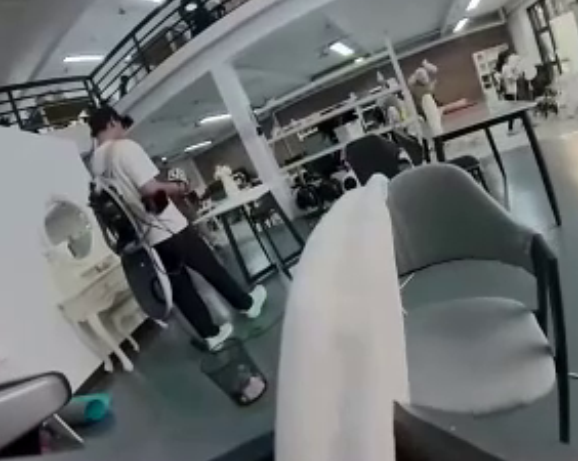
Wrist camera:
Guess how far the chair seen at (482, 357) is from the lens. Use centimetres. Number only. 50.1
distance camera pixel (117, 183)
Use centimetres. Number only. 186.1
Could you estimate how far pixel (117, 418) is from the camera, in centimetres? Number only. 181.1
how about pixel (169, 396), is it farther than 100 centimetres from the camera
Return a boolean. True
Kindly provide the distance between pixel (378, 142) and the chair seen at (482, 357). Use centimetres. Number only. 198.0
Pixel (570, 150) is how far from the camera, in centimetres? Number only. 224.6
